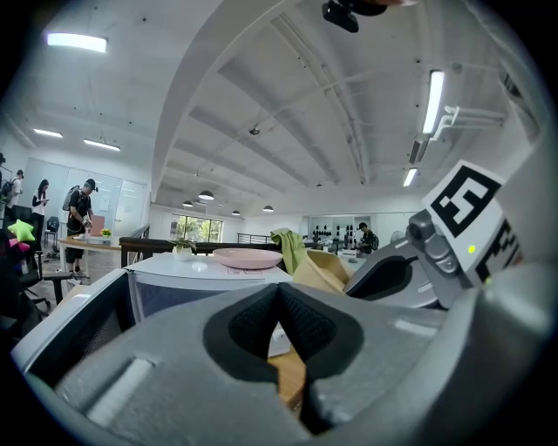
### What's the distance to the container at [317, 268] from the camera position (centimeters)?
16

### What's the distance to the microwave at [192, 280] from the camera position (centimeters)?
25

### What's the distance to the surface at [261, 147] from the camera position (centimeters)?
371

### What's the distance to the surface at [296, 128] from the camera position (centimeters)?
284

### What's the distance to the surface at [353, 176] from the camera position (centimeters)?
488

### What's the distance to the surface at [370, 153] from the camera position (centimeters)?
314

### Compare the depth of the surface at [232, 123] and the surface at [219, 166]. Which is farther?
surface at [219, 166]

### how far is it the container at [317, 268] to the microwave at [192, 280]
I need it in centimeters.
27

